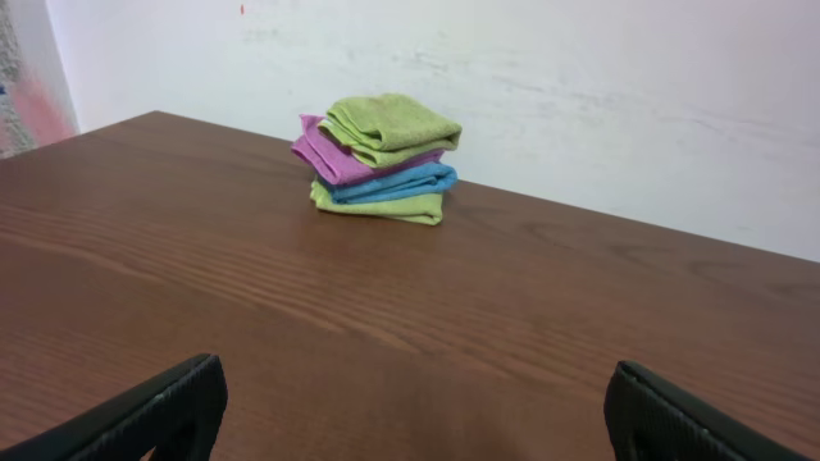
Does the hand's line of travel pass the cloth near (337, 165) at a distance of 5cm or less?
no
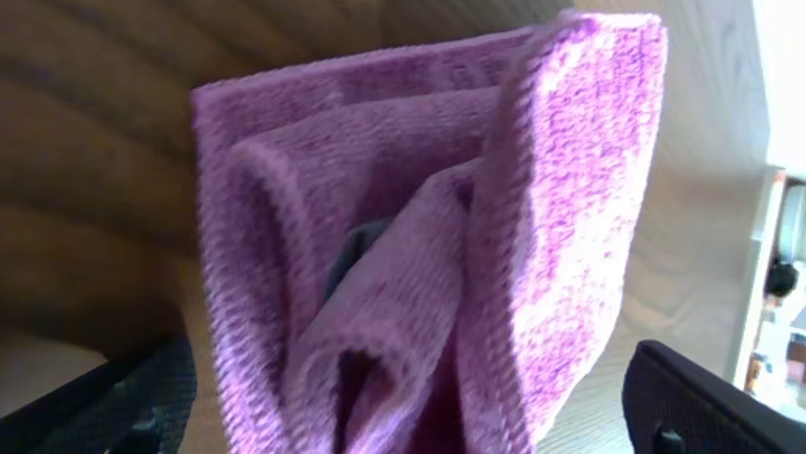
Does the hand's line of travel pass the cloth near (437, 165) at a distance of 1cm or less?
no
